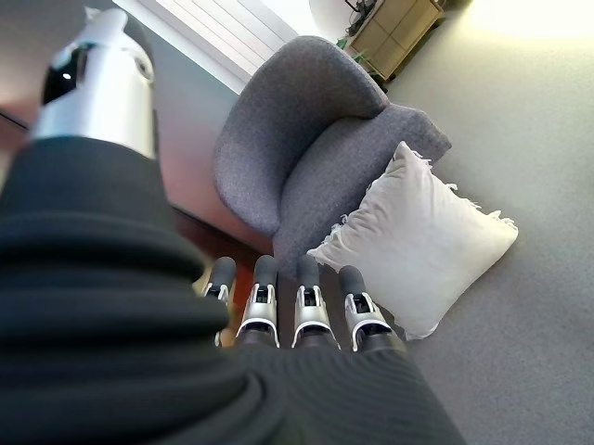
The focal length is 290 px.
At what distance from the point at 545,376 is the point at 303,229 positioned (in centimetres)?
64.8

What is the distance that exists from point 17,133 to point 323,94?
4.750 ft

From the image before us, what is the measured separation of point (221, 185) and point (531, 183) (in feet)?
3.409

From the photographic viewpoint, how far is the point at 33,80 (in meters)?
1.418

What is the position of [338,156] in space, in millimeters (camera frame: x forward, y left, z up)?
(1014, -216, 167)

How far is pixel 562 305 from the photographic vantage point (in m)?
0.676

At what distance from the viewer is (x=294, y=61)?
1.131 metres

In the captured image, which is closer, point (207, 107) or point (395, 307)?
point (395, 307)

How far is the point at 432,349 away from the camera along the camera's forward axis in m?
0.850

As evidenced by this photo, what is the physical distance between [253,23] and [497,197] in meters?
1.502

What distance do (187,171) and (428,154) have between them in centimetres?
124.9

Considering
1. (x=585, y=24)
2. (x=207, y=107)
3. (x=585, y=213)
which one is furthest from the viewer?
(x=207, y=107)

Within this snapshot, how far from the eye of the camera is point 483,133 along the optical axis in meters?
1.139

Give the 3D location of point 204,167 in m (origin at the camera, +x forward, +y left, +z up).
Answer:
(1.654, 0.408, 0.209)

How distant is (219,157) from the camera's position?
1.322 metres

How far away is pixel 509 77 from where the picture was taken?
1183 millimetres

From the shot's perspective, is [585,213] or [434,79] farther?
[434,79]

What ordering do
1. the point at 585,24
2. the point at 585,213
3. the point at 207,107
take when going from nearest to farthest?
the point at 585,213, the point at 585,24, the point at 207,107

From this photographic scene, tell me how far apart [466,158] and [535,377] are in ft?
2.480

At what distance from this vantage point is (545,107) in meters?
0.985

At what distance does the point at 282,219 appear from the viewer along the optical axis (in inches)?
44.49

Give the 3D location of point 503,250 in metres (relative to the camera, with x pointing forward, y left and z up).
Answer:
(0.780, -0.598, -0.124)
